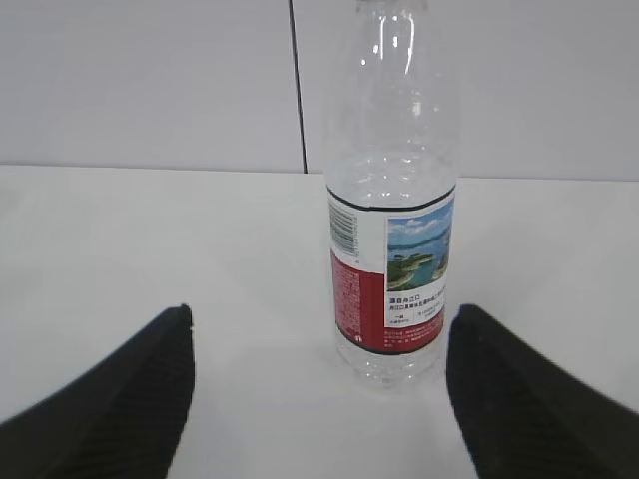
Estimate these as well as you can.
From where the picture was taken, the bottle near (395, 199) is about 213 millimetres away.
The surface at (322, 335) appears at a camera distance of 325 millimetres.
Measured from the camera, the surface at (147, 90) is 505 millimetres away.
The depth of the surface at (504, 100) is 448 millimetres.
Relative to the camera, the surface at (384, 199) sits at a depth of 214 millimetres.
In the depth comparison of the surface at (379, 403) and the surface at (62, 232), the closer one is the surface at (379, 403).
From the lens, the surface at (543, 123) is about 454 millimetres away.
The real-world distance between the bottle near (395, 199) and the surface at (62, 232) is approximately 364 millimetres.
